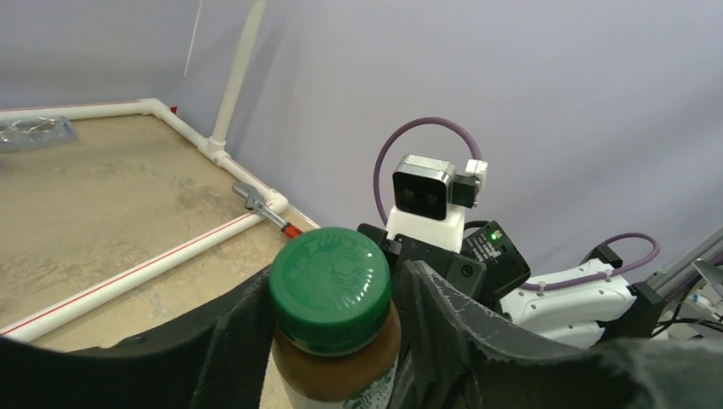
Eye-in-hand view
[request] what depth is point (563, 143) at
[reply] 577 mm from the camera.
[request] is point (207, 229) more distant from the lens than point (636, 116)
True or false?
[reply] True
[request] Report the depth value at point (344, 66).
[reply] 693 mm, roughly.
